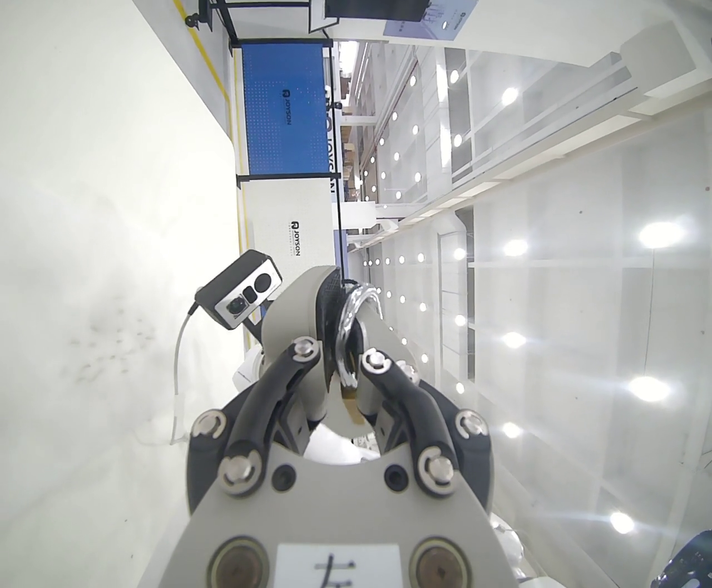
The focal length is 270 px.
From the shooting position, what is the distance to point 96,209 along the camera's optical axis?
0.704 ft

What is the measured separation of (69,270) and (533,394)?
795.7 centimetres

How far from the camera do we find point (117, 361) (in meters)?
0.234

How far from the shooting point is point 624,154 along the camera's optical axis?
14.135 ft

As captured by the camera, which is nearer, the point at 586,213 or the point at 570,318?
the point at 586,213

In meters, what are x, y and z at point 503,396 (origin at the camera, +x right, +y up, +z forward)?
(4.120, -2.653, 6.767)

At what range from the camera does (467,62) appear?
5870mm

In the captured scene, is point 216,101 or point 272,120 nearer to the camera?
point 216,101

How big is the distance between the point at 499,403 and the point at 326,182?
708.0 centimetres

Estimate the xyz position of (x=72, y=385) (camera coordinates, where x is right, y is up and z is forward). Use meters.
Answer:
(-0.206, -0.068, 0.185)

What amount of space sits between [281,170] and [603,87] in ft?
20.159

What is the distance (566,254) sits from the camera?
17.695 ft

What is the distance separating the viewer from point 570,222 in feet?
17.266

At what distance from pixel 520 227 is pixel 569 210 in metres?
1.032

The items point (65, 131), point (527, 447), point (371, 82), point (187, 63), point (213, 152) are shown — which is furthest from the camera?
point (371, 82)

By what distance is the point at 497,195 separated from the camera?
6601 millimetres

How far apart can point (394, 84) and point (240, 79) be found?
19.176 ft

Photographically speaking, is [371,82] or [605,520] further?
[371,82]

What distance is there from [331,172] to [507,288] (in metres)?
5.606

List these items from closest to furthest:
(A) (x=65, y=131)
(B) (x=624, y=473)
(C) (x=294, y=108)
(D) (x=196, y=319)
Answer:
(A) (x=65, y=131) → (D) (x=196, y=319) → (C) (x=294, y=108) → (B) (x=624, y=473)

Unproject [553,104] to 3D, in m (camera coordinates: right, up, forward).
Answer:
(4.039, 3.699, 4.804)

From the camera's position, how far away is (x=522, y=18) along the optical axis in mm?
2607

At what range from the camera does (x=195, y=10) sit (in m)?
1.892
